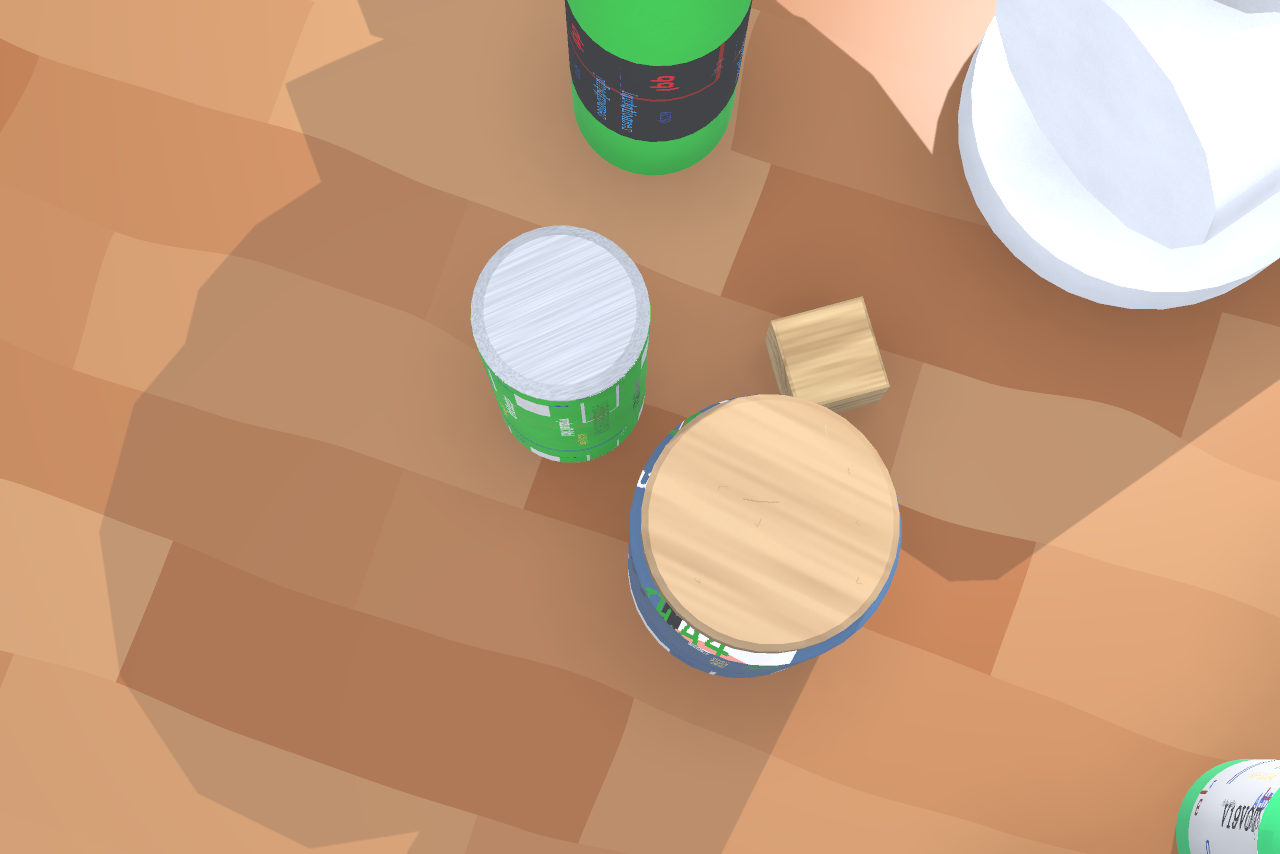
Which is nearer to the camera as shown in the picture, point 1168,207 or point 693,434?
point 693,434

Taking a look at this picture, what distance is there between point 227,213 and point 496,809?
9.37 inches

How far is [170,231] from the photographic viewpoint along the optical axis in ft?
2.260

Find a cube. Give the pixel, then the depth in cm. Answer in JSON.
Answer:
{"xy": [828, 356], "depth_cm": 65.0}

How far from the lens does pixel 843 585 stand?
1.723 ft

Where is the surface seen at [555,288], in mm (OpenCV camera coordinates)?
(-25, -41, 549)

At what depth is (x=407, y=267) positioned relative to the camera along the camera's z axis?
0.688 meters

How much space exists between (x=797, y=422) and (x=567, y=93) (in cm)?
21.9

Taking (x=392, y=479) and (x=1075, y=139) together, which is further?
(x=392, y=479)

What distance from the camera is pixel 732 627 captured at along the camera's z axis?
1.716ft

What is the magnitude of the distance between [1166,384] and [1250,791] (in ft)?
0.515

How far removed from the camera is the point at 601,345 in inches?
21.53

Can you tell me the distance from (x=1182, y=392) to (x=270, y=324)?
1.094ft

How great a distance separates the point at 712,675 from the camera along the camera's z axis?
2.180 ft

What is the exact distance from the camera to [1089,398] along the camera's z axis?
2.238 ft

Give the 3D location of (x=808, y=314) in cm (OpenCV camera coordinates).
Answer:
(5.9, -3.9, 65.2)

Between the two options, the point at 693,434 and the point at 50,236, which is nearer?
the point at 693,434

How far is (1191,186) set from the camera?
55.0cm
